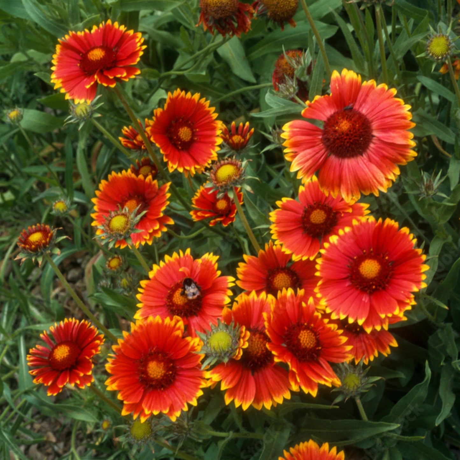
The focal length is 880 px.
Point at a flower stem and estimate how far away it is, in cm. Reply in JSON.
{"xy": [150, 147], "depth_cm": 58.3}
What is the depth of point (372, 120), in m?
0.52
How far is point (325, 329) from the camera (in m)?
0.50
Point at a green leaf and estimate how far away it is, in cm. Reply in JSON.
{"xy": [410, 400], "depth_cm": 53.1}
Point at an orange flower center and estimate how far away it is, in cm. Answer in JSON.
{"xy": [347, 133], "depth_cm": 51.6}
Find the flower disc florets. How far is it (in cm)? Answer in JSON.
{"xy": [223, 343], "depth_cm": 48.2}
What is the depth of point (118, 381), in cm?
50.9
